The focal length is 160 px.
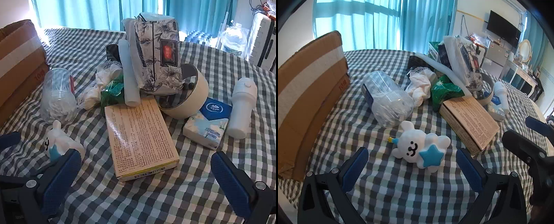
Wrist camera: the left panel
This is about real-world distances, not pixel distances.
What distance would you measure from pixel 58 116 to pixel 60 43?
32.3 centimetres

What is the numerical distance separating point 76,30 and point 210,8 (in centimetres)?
165.7

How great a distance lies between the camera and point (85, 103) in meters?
0.238

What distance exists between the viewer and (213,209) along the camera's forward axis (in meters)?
0.136

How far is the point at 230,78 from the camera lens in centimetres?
27.2

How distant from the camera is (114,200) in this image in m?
0.163

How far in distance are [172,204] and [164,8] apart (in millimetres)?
2043

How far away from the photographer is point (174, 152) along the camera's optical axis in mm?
167

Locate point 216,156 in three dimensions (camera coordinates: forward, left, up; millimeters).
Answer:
(96, -53, -32)

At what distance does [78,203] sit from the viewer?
155mm

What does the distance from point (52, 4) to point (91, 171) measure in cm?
96.9

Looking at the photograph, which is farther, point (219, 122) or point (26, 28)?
point (26, 28)

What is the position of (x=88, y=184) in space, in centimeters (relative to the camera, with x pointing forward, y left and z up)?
(17.7, 6.3, -9.1)

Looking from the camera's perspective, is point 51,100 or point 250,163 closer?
point 250,163

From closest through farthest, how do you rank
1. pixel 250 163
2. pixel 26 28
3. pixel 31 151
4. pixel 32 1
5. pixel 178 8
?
pixel 250 163 → pixel 31 151 → pixel 26 28 → pixel 32 1 → pixel 178 8

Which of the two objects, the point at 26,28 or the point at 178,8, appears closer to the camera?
the point at 26,28

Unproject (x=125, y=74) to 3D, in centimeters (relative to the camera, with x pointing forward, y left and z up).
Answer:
(22.1, 1.8, 5.4)

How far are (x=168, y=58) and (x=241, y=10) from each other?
174.9cm

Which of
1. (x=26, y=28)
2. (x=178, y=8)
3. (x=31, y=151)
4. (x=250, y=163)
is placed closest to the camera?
(x=250, y=163)

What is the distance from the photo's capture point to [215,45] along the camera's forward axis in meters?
1.499

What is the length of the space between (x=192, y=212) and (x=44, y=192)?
14.9 cm

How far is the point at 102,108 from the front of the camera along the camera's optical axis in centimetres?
23.4

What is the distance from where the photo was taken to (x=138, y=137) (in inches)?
7.24
